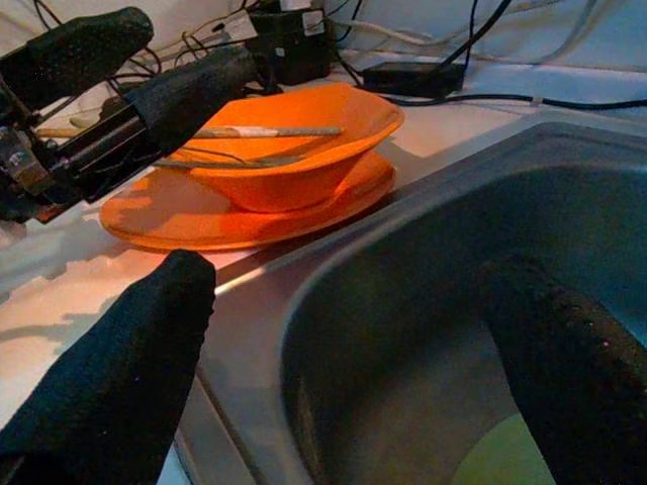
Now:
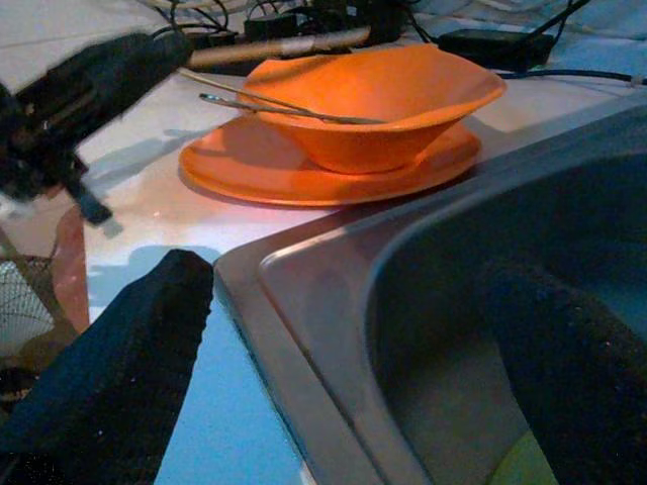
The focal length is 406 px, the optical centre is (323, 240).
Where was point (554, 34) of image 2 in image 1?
[463, 63]
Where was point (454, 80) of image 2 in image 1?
[364, 114]
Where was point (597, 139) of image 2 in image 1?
[504, 157]
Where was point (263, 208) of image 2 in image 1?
hidden
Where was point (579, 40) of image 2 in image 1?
[487, 67]
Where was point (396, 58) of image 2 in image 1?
[312, 97]
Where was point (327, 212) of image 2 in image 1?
[248, 253]
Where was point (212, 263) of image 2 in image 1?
hidden
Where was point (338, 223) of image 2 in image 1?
[259, 262]
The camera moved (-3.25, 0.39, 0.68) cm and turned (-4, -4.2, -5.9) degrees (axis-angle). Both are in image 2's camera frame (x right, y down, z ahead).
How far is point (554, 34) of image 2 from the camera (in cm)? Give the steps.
Match in image 1: (463, 63)
Lens distortion: small
Corrected for the turn = (463, 63) rotated by (4, 4.2, 5.9) degrees = (523, 40)
Parallax in x = 523 - 554 = -31 px
Pixels from centre = 523 - 323 = 200 px
Depth = (focal length * move right - pixels from centre * move ahead) / parallax = (406 * (-3.25) - 200 * 0.68) / (-31) = (-1319.5 - 136) / (-31) = -1455.5 / (-31) = 47.0 cm
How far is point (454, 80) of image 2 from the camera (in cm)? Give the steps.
Match in image 1: (364, 114)
Lens distortion: small
Corrected for the turn = (364, 114) rotated by (4, 4.2, 5.9) degrees = (410, 87)
Parallax in x = 410 - 454 = -44 px
Pixels from centre = 410 - 323 = 87 px
Depth = (focal length * move right - pixels from centre * move ahead) / parallax = (406 * (-3.25) - 87 * 0.68) / (-44) = (-1319.5 - 59.16) / (-44) = -1378.66 / (-44) = 31.3 cm
